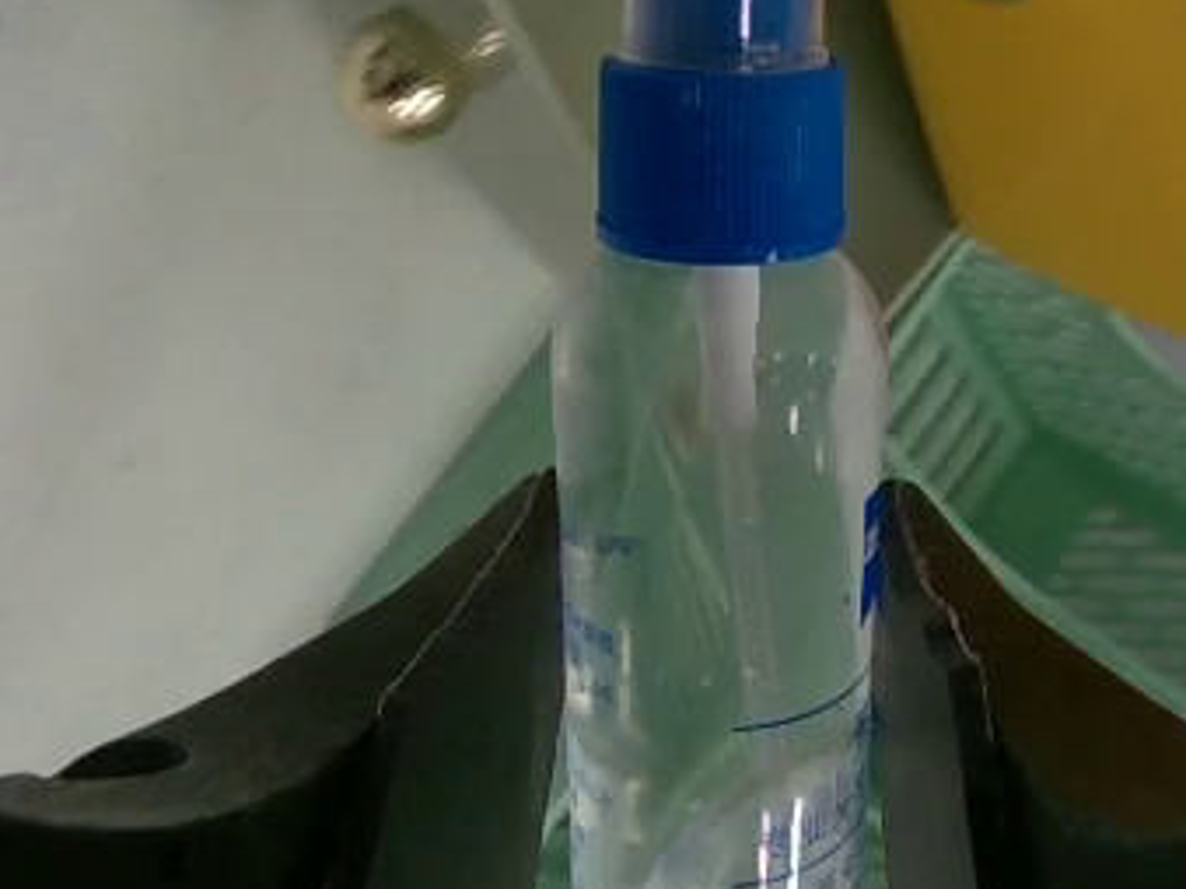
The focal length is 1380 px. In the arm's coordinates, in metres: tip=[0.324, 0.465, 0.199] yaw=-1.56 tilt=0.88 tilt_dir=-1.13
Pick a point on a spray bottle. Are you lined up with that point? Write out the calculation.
Spray bottle: at (722, 481)
Where the gripper would land if lowered vertically: (41, 82)
Offset right in the image ≈ -0.013 m (measured in the arm's xy plane; from this camera angle, the point appears right of the landing spot)
Offset up in the image ≈ 0.017 m (measured in the arm's xy plane; from this camera angle, the point appears below the landing spot)
Image right, in the arm's axes = (cos(yaw), sin(yaw)) = (cos(-1.56), sin(-1.56)) = (0.011, -1.000)
Image up, in the arm's axes = (-sin(yaw), cos(yaw)) = (1.000, 0.011)
Move = offset right * image right + offset up * image up = -0.013 * (0.011, -1.000) + 0.017 * (1.000, 0.011) = (0.017, 0.013) m
New position = tip + move = (0.324, 0.465) + (0.017, 0.013) = (0.341, 0.478) m
Distance to move = sqrt(0.017^2 + 0.013^2) = 0.021 m
Lined up (within 0.02 m)? 0.021 >= 0.02, so no
